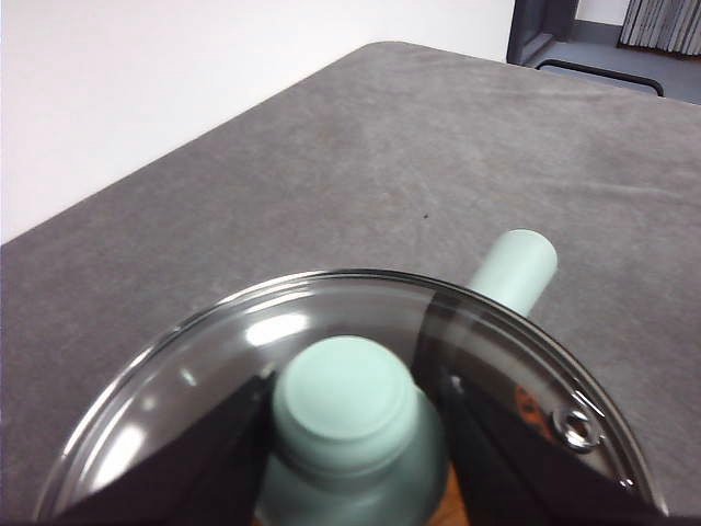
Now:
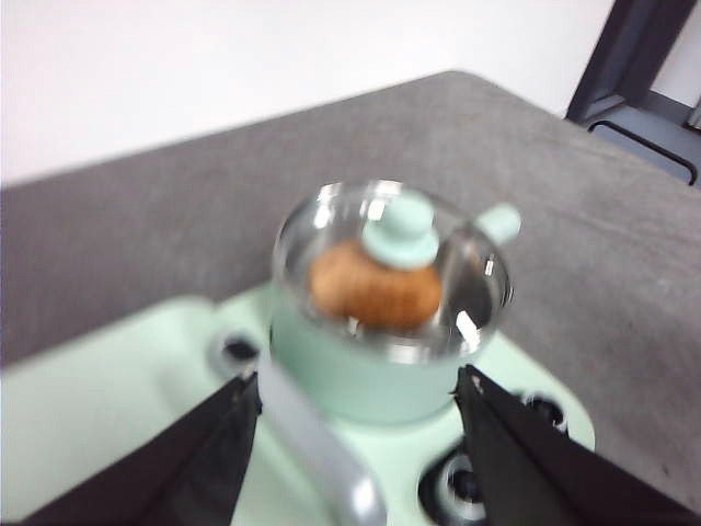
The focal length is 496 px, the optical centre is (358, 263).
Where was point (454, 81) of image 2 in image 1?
[374, 56]
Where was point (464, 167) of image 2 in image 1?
[420, 162]
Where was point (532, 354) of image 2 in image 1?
hidden
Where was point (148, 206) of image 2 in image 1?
out of view
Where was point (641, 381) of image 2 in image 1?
out of view
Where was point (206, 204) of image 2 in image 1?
[50, 335]
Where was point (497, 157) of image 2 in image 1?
[458, 136]
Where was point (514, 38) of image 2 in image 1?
out of view
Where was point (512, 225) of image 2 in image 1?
[544, 263]
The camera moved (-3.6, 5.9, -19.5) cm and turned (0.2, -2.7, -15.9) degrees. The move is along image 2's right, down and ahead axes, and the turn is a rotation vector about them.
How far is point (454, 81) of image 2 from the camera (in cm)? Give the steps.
Same point in image 1: (374, 56)
Lens distortion: small
Corrected for the turn = (374, 56) rotated by (-0.2, 2.7, 15.9) degrees = (453, 72)
Disparity in y = 72 - 81 = -9 px, too small to triangulate
Depth by eye ≈ 92.1 cm
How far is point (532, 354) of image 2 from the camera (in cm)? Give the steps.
Same point in image 1: hidden, so can't triangulate
Depth by eye ≈ 47.9 cm
